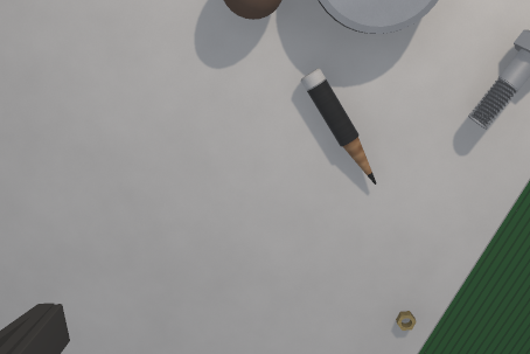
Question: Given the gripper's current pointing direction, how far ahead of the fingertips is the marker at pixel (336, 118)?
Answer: 27.1 centimeters

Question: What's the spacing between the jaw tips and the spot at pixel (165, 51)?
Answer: 30.8 centimeters

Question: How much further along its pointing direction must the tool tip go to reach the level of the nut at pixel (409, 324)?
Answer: 27.5 centimeters

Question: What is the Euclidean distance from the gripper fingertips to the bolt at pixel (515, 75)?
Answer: 29.5 centimeters

